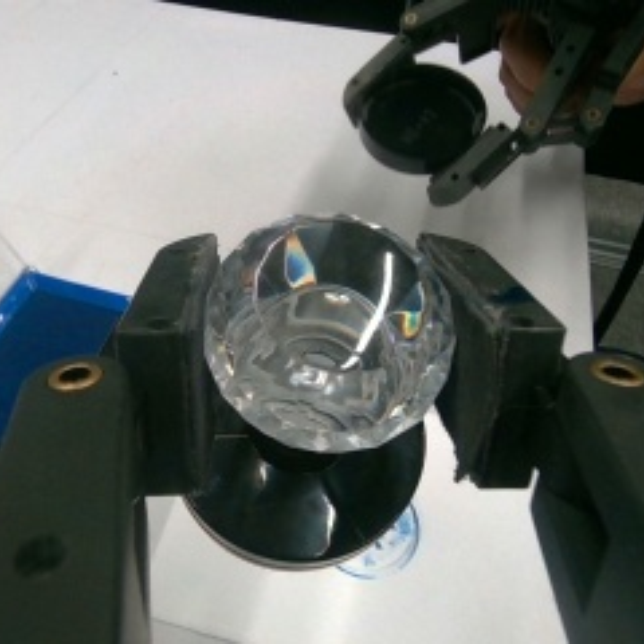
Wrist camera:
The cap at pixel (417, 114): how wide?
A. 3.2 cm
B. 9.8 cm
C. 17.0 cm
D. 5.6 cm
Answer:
D
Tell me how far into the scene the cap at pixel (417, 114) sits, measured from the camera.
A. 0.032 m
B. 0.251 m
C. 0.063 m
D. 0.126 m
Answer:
B
